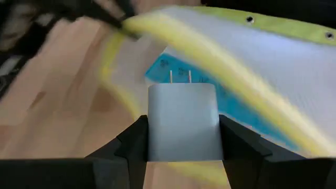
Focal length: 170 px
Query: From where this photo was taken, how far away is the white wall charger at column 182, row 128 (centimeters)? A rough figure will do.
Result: roughly 8 cm
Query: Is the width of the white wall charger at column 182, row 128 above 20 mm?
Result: yep
